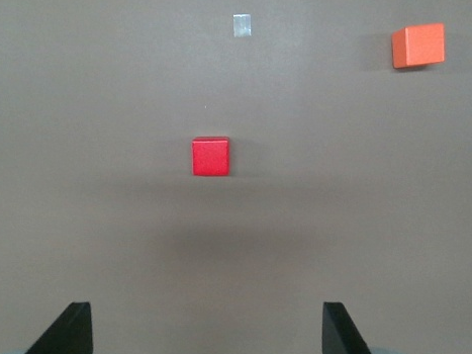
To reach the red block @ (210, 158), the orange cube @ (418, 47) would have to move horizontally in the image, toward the left.
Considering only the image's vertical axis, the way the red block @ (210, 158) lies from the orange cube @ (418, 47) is down.
